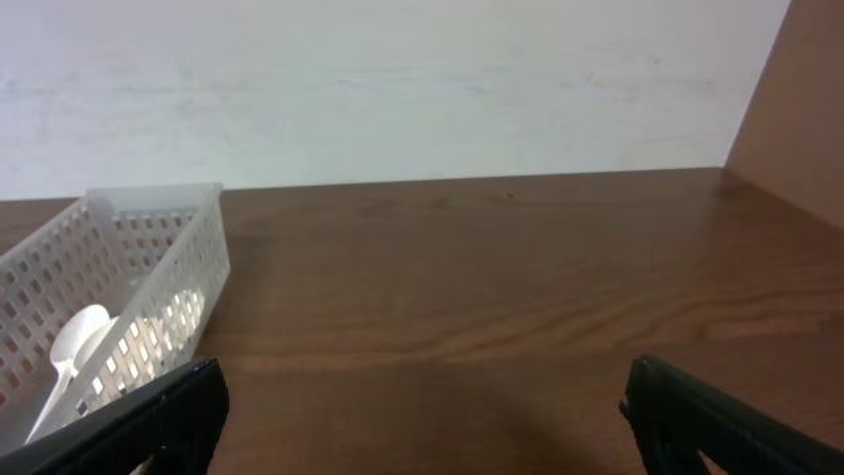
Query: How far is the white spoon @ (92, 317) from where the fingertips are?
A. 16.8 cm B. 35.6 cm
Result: B
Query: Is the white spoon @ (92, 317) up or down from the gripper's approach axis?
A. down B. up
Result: A
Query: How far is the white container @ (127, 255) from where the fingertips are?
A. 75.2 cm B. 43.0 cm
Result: B
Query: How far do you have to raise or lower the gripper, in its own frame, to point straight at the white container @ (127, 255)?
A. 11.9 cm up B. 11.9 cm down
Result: B
